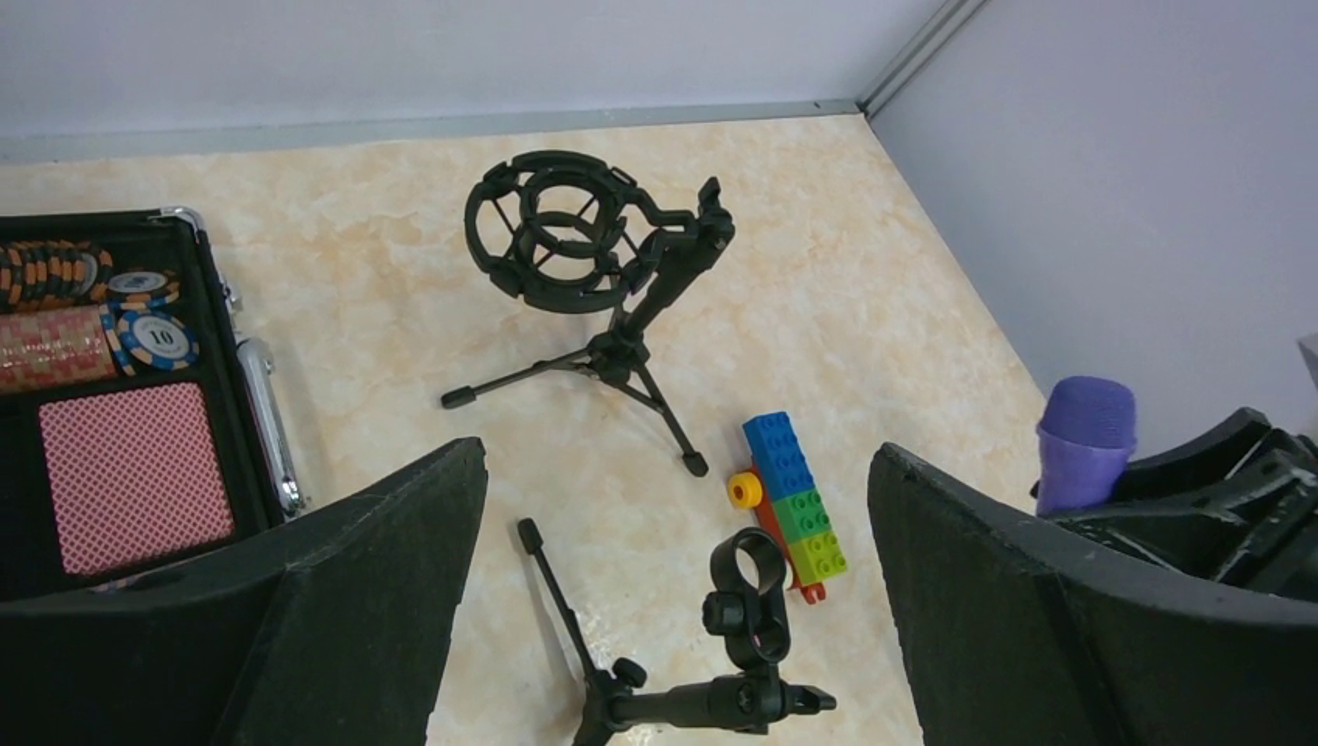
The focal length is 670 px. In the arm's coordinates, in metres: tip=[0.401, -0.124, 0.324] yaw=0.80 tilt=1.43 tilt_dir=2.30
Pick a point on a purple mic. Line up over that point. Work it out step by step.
Purple mic: pixel (1087, 426)
Spot straight below the gripper: (441, 655)
Error right in the picture ≈ 0.289 m
Error up in the picture ≈ 0.105 m
Picture right, in the arm's axes = (cos(yaw), sin(yaw)) = (cos(0.80), sin(0.80)) = (0.697, 0.717)
Picture up, in the arm's axes = (-sin(yaw), cos(yaw)) = (-0.717, 0.697)
Move = error right × picture right + error up × picture up = 0.289 × (0.697, 0.717) + 0.105 × (-0.717, 0.697) = (0.126, 0.280) m
Target = tip + move = (0.401, -0.124) + (0.126, 0.280) = (0.527, 0.156) m
Length of the move = √(0.126² + 0.280²) = 0.307 m
Lined up before moving (within 0.02 m)? 0.307 ≥ 0.02, so no
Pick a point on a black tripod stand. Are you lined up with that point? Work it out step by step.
Black tripod stand: pixel (743, 700)
Spot straight below the gripper: (441, 655)
Error right in the picture ≈ 0.095 m
Error up in the picture ≈ -0.033 m
Picture right, in the arm's axes = (cos(yaw), sin(yaw)) = (cos(0.80), sin(0.80)) = (0.697, 0.717)
Picture up, in the arm's axes = (-sin(yaw), cos(yaw)) = (-0.717, 0.697)
Move = error right × picture right + error up × picture up = 0.095 × (0.697, 0.717) + (-0.033) × (-0.717, 0.697) = (0.090, 0.045) m
Target = tip + move = (0.401, -0.124) + (0.090, 0.045) = (0.491, -0.079) m
Length of the move = √(0.090² + 0.045²) = 0.101 m
Lined up (within 0.02 m)? 0.101 ≥ 0.02, so no
